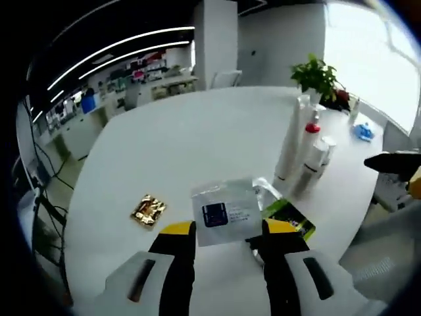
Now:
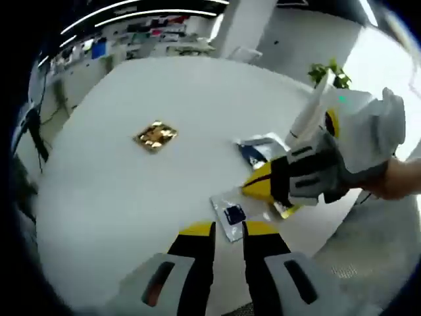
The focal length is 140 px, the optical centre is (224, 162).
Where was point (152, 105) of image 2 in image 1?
[140, 174]
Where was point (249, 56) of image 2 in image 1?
[231, 78]
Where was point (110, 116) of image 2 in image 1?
[107, 191]
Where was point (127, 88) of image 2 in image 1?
[116, 155]
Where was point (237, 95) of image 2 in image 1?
[219, 137]
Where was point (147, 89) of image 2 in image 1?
[133, 154]
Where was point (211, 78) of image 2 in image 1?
[193, 123]
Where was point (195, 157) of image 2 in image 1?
hidden
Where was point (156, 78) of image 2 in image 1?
[141, 137]
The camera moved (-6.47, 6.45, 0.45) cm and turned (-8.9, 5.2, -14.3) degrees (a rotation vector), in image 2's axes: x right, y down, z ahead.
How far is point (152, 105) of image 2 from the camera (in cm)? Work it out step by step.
In image 1: (140, 174)
Lens distortion: too large to triangulate
Depth ≈ 27.8 cm
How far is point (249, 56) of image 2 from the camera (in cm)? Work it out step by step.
In image 1: (231, 78)
Lens distortion: too large to triangulate
Depth ≈ 102.2 cm
